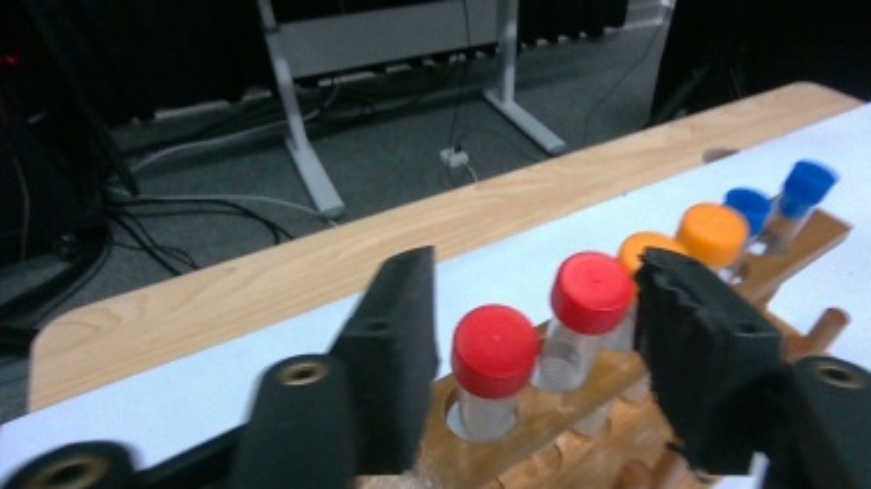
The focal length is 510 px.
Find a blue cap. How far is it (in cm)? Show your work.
Pixel: (809, 181)
Opposite edges: (788, 177), (819, 202)
Apparent size = sqrt((819 - 788)^2 + (202 - 177)^2) = 40 px
Actual size: about 1.5 cm
Distance from the camera = focal length * actual size / apparent size = 510 * 1.5 / 40 = 19.1 cm
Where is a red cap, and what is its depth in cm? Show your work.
Pixel: (496, 337)
Opposite edges: (452, 351), (538, 351)
Apparent size = 538 - 452 = 86 px
Actual size: about 1.9 cm
Distance from the camera = focal length * actual size / apparent size = 510 * 1.9 / 86 = 11.3 cm
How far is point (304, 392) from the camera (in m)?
0.066
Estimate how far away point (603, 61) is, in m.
2.241
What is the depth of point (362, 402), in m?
0.079
